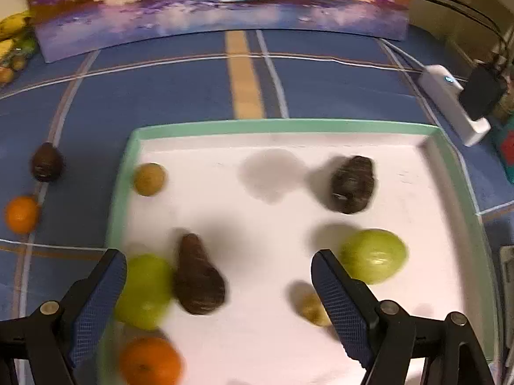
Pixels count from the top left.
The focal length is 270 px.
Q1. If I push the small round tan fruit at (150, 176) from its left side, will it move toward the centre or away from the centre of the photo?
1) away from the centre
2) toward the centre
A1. 2

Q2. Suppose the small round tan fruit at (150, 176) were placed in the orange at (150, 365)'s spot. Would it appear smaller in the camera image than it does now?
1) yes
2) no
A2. 2

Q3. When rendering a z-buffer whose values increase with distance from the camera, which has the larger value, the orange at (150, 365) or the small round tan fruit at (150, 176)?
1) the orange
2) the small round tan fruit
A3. 2

